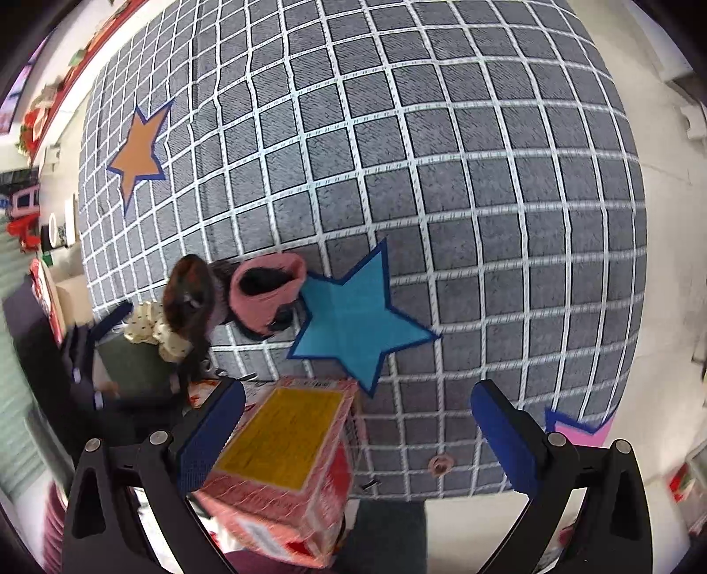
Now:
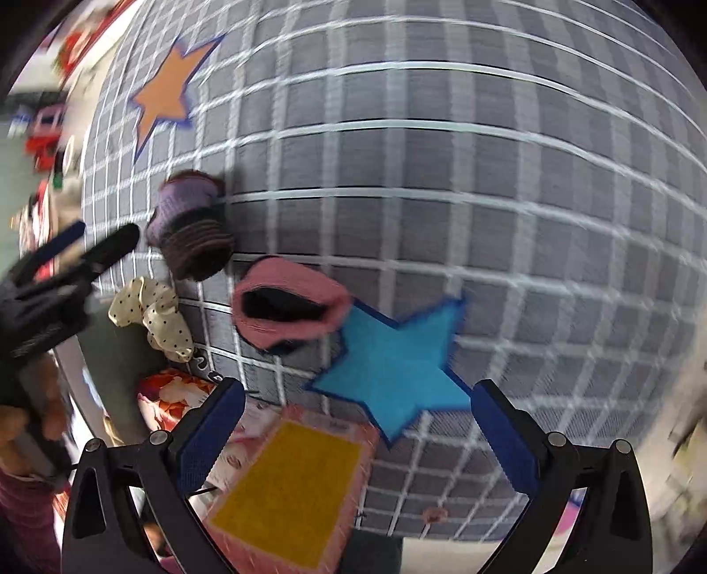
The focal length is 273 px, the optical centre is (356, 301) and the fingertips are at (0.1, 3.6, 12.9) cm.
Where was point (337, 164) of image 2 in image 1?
[270, 178]
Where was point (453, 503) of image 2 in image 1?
[452, 447]
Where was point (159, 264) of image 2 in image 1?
[160, 290]
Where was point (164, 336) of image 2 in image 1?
[172, 343]
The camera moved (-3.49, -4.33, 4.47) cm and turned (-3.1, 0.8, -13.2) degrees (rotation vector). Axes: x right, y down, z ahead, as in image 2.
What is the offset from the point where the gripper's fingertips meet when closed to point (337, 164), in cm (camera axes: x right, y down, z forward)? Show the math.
Match in image 1: (270, 178)
Lens distortion: too large to triangulate
Depth by eye ≈ 14.7 cm
Right of the camera ≈ -1.1 cm
Down from the camera ≈ -8.1 cm
Offset = (right, down, depth) - fingertips = (-1.1, -8.1, 14.7) - (0.1, 3.6, 12.9) = (-1.2, -11.7, 1.8) cm
Between the fingers? no
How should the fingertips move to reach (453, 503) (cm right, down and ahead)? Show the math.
Match in image 1: (452, 447)
Lens distortion: too large to triangulate
Depth by eye ≈ 20.2 cm
Right of the camera ≈ 9.5 cm
Down from the camera ≈ 19.9 cm
Offset = (right, down, depth) - fingertips = (9.5, 19.9, 20.2) - (0.1, 3.6, 12.9) = (9.4, 16.3, 7.3) cm
Between the fingers? no
